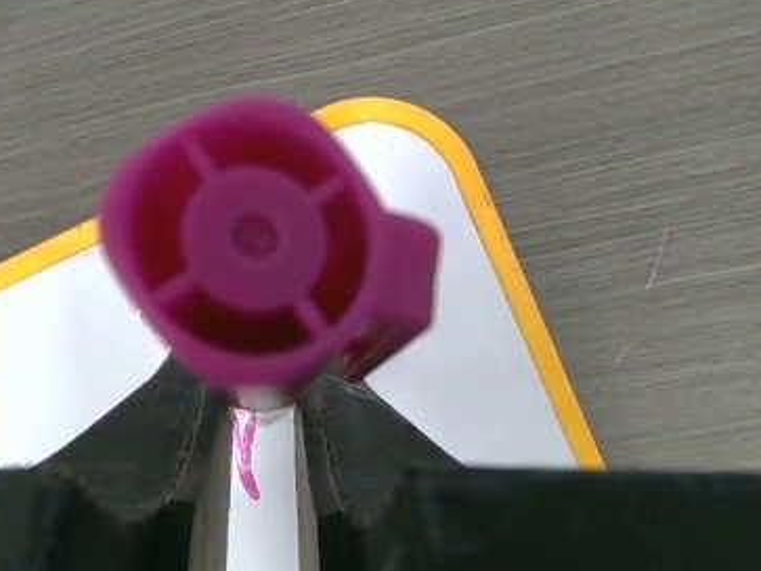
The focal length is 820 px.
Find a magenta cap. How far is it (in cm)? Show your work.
Pixel: (256, 248)
Edge pixels: (173, 348), (354, 167)
Size in the image = √((354 − 173)² + (348 − 167)²) = 256 px
True size ≈ 2.1 cm
Distance = focal length × true size ÷ size in the image = 820 × 2.1 ÷ 256 = 6.7 cm
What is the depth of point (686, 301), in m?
0.32
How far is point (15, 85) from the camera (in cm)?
41.5
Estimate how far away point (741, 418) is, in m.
0.30
